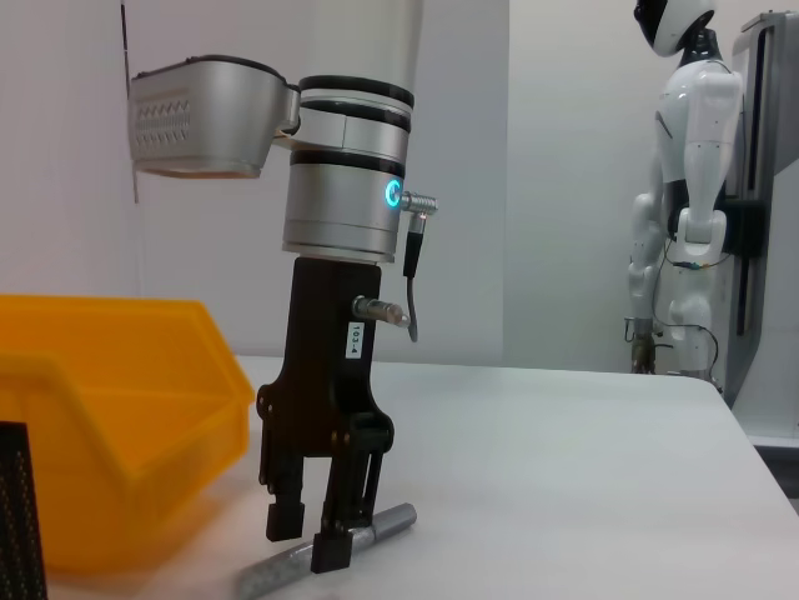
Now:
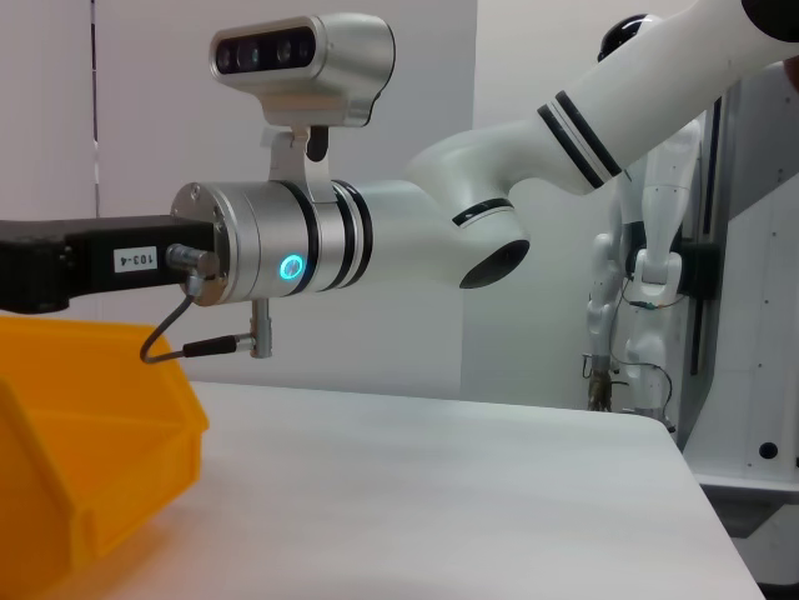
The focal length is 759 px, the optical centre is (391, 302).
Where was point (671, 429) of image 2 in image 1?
[719, 390]
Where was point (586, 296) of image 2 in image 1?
[626, 259]
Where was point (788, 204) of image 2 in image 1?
out of view
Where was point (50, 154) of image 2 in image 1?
[87, 134]
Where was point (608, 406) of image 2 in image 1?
[652, 370]
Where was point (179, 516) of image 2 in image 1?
[230, 488]
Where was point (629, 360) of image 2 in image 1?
[673, 322]
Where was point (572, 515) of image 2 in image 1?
[623, 479]
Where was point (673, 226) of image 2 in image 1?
[717, 183]
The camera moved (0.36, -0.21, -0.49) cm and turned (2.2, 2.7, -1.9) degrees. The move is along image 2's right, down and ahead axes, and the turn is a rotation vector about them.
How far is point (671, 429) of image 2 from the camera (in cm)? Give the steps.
Match in image 1: (719, 390)
Lens distortion: small
With the camera's turn undone = (719, 390) rotated by (-2.2, -2.7, 1.9) degrees = (676, 428)
Disparity in x = 676 - 671 = 5 px, too small to triangulate
Estimated depth ≈ 187.1 cm
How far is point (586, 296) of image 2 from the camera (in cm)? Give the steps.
Match in image 1: (626, 259)
Lens distortion: small
With the camera's turn undone = (626, 259) rotated by (-2.2, -2.7, 1.9) degrees = (588, 296)
Disparity in x = 588 - 586 = 2 px, too small to triangulate
Estimated depth ≈ 239.3 cm
